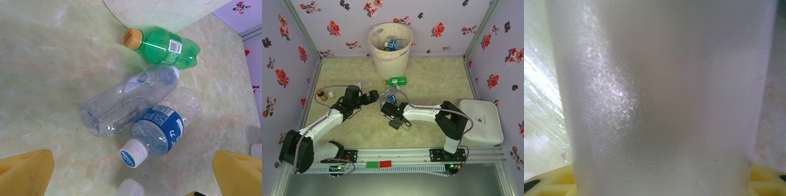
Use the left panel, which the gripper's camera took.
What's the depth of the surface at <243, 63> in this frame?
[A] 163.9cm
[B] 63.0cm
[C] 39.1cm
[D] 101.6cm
[B] 63.0cm
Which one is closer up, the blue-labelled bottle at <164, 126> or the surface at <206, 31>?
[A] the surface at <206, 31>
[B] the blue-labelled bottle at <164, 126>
[B] the blue-labelled bottle at <164, 126>
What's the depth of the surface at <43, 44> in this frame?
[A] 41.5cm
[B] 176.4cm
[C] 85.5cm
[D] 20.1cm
[D] 20.1cm
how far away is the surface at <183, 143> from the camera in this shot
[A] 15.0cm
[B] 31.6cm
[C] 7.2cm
[B] 31.6cm
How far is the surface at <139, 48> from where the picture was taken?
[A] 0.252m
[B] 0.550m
[A] 0.252m
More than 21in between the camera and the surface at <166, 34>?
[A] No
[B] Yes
[A] No
